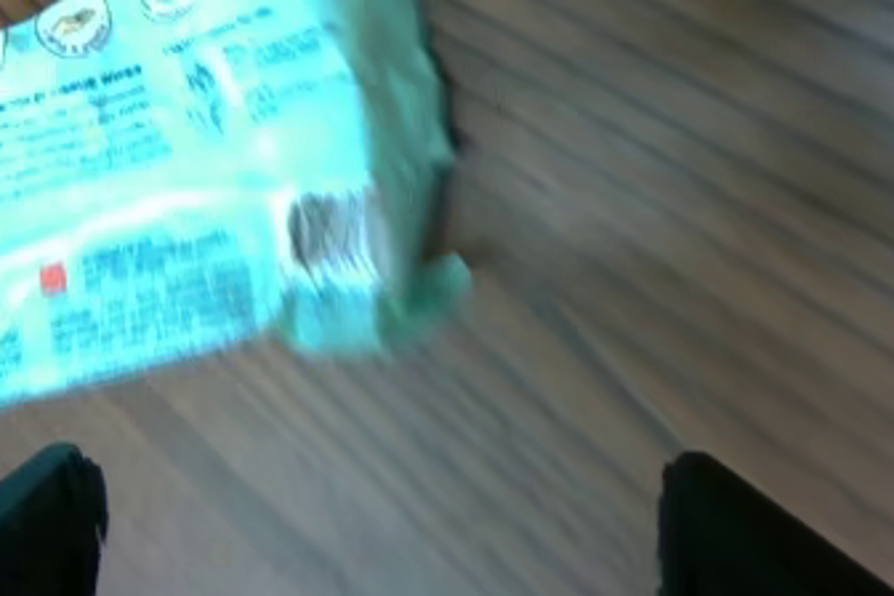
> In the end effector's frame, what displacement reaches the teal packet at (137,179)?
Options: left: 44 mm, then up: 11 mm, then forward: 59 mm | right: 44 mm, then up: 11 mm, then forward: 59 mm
left: 44 mm, then up: 11 mm, then forward: 59 mm
